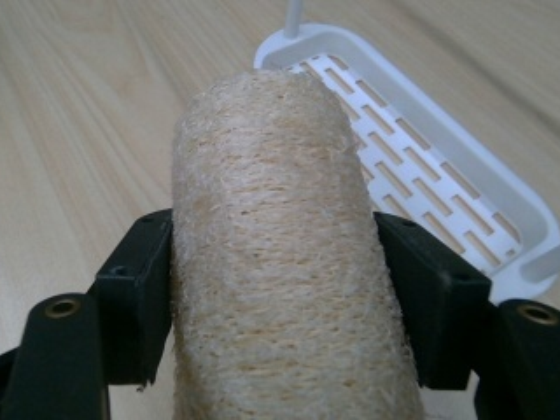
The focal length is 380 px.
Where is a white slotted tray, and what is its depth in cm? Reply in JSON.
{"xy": [441, 182], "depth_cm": 17.5}
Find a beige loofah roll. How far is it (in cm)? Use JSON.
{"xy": [291, 349], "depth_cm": 6.2}
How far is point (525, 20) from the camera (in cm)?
23.6
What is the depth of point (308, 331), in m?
0.06
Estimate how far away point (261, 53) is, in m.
0.20
